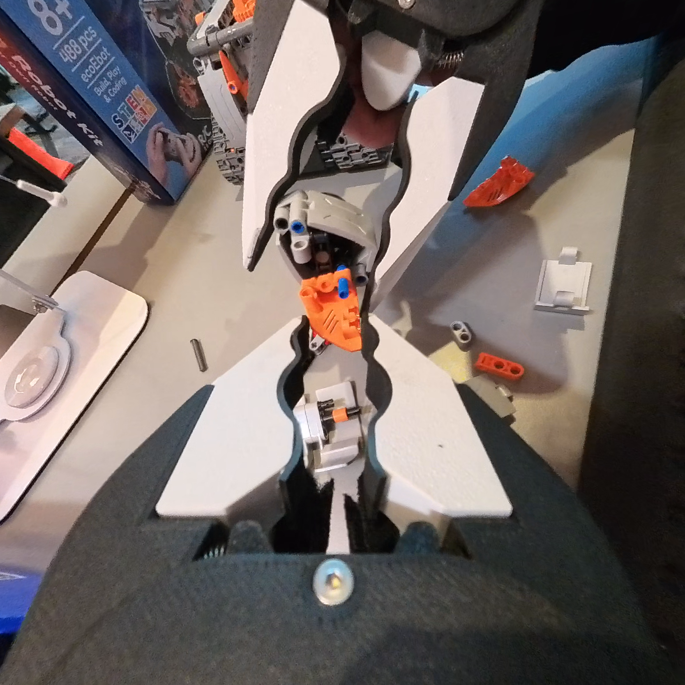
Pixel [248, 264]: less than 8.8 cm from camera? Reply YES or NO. NO
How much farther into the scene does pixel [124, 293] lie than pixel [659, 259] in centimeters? around 16.1 cm
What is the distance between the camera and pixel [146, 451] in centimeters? around 7.2 cm
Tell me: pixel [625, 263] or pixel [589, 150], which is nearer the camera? pixel [625, 263]
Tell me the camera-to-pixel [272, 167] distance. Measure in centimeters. around 14.2 cm
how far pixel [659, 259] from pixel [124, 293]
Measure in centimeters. around 40.7 cm
